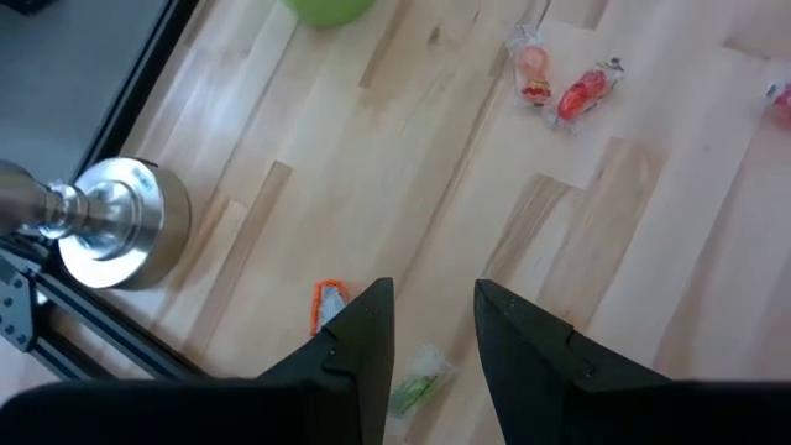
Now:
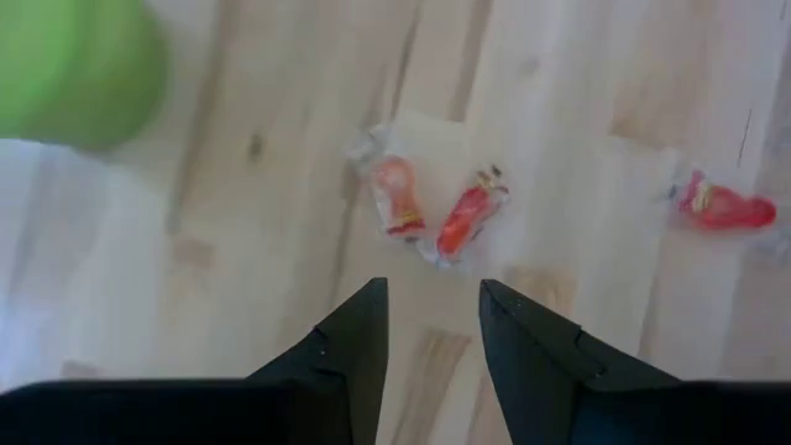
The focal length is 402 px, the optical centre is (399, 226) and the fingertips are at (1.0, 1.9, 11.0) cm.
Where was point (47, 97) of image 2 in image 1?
out of view
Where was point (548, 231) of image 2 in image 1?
[651, 113]
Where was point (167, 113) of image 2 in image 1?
[377, 8]
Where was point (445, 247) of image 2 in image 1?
[563, 113]
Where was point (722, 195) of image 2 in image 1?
out of view
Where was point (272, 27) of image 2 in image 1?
out of view
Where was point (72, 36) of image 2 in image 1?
out of view
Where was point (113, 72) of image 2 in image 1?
out of view
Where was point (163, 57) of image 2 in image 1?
out of view
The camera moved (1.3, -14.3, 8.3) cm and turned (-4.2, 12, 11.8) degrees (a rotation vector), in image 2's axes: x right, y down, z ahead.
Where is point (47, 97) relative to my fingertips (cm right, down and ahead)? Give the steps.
Same point in image 1: out of view, so can't triangulate
Depth ≈ 18.2 cm
Right of the camera ≈ -16.2 cm
Down from the camera ≈ -5.9 cm
Offset = (right, down, depth) - fingertips = (-16.2, -5.9, 18.2) - (1.0, 1.9, 11.0) = (-17.2, -7.8, 7.2) cm
Between the fingers? no
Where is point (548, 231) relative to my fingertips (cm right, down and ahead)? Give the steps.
Same point in image 1: (651, 113)
Lens distortion: small
With the camera's turn undone = (651, 113) rotated by (4.2, -12, -11.8) degrees = (523, 55)
Parallax in y = 55 - 231 = -176 px
Pixels from centre = 55 - 226 = -171 px
Depth = (focal length · move down - pixels from centre · move ahead) / parallax = (402 · (-14.3) - (-171) · 8.3) / (-176) = (-5748.6 - (-1419.3)) / (-176) = -4329.3 / (-176) = 24.6 cm
Right of the camera = (x - centre x) · depth / focal length = (548 - 399) · 24.6 / 402 = 9.1 cm
Down from the camera = (y - centre y) · depth / focal length = (231 - 226) · 24.6 / 402 = 0.3 cm
Offset = (right, down, depth) - fingertips = (9.1, 0.3, 24.6) - (1.0, 1.9, 11.0) = (8.1, -1.6, 13.6) cm
Between the fingers? no
